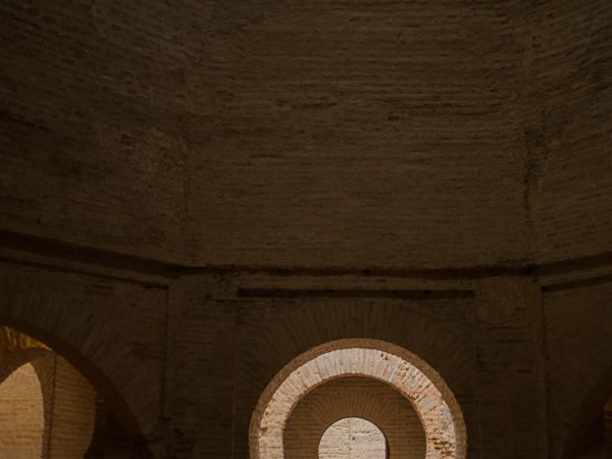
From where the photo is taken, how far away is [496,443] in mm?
7908

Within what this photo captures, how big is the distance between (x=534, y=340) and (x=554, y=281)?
0.67 m

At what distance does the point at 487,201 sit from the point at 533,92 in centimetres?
129

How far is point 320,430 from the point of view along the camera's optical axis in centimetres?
1484

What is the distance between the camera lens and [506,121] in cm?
860

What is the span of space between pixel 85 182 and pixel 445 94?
13.1ft

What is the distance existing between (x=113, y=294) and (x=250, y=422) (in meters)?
1.93

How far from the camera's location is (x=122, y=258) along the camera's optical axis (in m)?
8.09

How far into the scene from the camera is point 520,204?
27.6ft

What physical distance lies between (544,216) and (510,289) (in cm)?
88

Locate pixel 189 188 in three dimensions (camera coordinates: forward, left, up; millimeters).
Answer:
(8642, 1262, 439)

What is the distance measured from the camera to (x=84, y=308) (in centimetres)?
787

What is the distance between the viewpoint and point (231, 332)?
328 inches

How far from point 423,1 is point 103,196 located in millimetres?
4047

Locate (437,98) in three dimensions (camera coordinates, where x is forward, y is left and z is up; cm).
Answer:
(871, -149, 147)

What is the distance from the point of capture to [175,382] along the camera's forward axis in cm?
811

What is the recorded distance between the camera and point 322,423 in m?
14.9

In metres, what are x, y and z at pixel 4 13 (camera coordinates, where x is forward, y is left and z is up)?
(7.77, 2.87, 2.06)
